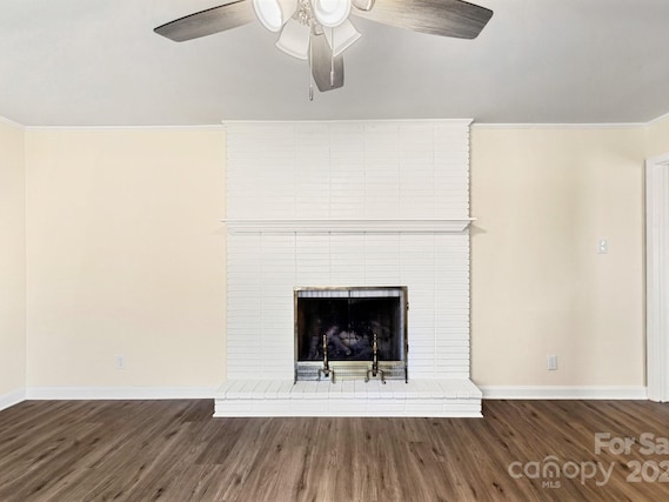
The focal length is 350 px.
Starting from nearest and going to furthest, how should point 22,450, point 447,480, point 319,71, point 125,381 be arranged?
point 319,71 < point 447,480 < point 22,450 < point 125,381

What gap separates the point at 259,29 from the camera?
1694 millimetres

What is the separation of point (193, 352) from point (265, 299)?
30.6 inches

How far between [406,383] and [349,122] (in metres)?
2.20

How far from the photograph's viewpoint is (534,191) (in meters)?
2.93

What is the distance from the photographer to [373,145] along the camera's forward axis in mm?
2904

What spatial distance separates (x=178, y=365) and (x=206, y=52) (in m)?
2.43

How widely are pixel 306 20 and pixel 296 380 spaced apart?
2.50 meters

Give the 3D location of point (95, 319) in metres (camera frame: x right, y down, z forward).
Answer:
(-2.06, 0.59, 3.03)

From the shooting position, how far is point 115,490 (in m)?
1.87

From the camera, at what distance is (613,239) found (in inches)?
115

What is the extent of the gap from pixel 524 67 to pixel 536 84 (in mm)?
274

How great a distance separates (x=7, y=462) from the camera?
2.12 m

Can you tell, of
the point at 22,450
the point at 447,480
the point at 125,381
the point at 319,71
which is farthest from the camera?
the point at 125,381

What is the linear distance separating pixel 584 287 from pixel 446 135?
1.75 m

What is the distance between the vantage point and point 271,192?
2.95 metres

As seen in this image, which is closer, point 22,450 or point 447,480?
point 447,480

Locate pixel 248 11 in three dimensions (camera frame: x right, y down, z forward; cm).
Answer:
(-30, -85, 123)

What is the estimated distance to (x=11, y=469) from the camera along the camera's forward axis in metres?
2.06

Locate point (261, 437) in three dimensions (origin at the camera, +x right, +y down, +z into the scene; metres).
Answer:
(-0.50, 1.28, 2.37)

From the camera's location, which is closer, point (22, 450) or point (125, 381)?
point (22, 450)

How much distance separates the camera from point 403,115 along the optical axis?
2765mm
